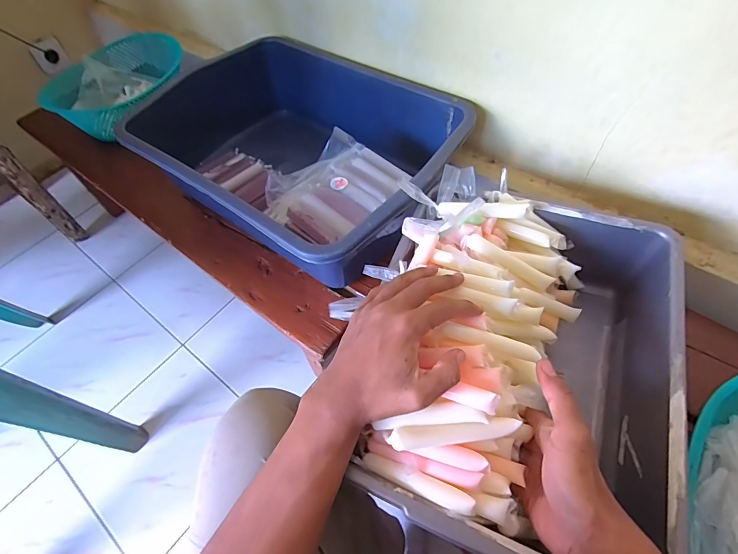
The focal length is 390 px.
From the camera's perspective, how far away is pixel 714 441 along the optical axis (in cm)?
39.5

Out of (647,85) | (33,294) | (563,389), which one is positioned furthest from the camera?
(33,294)

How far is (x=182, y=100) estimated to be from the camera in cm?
69.4

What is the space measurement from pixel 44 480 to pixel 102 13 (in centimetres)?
121.1

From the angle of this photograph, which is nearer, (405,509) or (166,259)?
(405,509)

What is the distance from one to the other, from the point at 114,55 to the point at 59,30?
0.425m

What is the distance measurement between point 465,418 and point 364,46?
0.634 meters

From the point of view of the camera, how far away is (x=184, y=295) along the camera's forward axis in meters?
0.969

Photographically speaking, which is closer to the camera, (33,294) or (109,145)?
(109,145)

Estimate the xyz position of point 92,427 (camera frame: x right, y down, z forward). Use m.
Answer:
(-0.479, 0.260, 0.672)

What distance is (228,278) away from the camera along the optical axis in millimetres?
627

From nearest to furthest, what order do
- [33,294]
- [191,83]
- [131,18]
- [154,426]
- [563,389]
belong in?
[563,389] < [191,83] < [154,426] < [33,294] < [131,18]

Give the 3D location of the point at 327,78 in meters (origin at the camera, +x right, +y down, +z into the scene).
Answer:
(-0.080, -0.382, 0.747)

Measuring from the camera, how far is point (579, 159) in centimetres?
56.3

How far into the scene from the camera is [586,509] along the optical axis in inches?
10.78

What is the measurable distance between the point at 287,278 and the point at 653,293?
48.3 cm

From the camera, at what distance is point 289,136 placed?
832 mm

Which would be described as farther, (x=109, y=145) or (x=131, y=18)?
(x=131, y=18)

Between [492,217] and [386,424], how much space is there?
275 mm

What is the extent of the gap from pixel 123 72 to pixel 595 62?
1014 mm

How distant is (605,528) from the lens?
10.55 inches

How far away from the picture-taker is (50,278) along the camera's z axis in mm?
983

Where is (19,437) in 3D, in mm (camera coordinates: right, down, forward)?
(-734, 336, 815)
